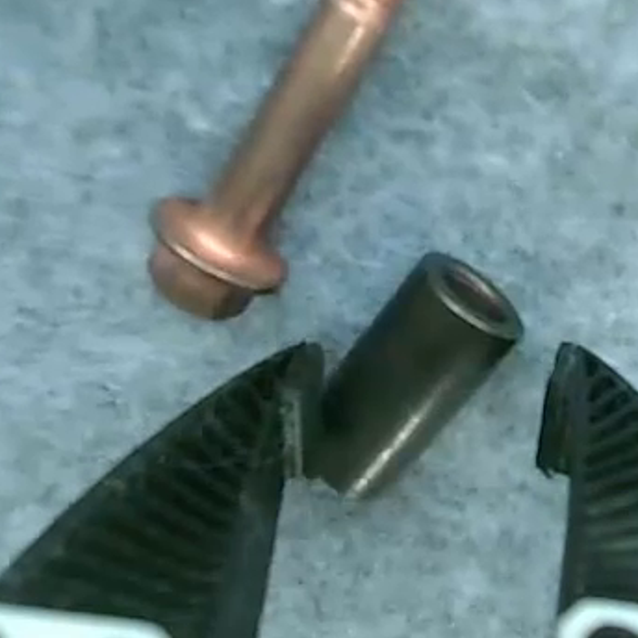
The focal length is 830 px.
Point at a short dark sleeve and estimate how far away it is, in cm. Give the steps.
Position in the image: (420, 364)
Edge pixels: (325, 481), (486, 279)
Span in the image = √((486 − 325)² + (481 − 279)²) = 258 px
True span ≈ 3.7 cm
Distance from the camera = focal length × true span / span in the image = 830 × 3.7 / 258 = 11.9 cm
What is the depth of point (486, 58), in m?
0.113
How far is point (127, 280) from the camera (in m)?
0.128
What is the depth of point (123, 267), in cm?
12.7
